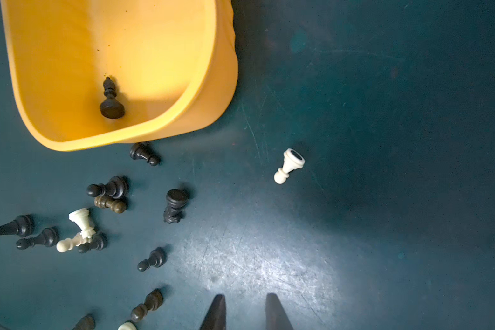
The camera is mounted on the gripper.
sideways move needed to align with the black pawn at (111, 107) (cm)? Answer: left 11.8 cm
left or right of the jaws: the white pawn at (293, 159) Answer: right
Is the gripper going to be short of the white pawn at (293, 159) even after moving 17 cm in the direction it points? Write 1 for yes and 0 for no. Answer: 0
Along the approach direction, how far is the black pawn at (111, 107) past the fingertips (cm)? Answer: 14.1 cm
